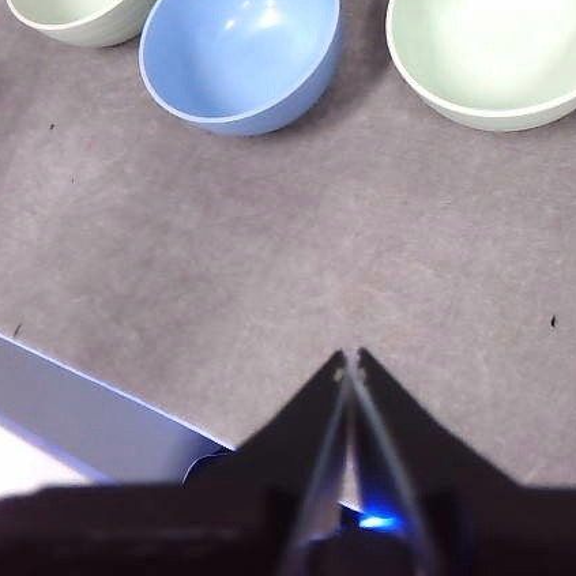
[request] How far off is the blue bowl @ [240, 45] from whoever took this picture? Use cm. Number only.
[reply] 44.3
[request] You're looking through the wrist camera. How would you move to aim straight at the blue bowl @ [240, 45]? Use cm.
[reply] 8.0 to the left, 4.8 up
